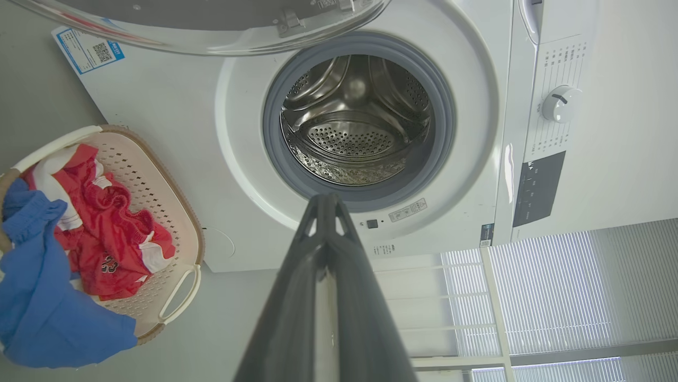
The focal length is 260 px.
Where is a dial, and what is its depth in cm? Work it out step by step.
Pixel: (561, 104)
Opposite edges: (554, 121), (566, 85)
Span in pixels = √((566 - 554)² + (121 - 85)²) = 38 px
Real span ≈ 5.7 cm
Depth = focal length × real span / span in pixels = 260 × 5.7 / 38 = 39.0 cm
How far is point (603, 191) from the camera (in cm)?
51.1
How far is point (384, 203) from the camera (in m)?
0.555
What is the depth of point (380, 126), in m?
0.831
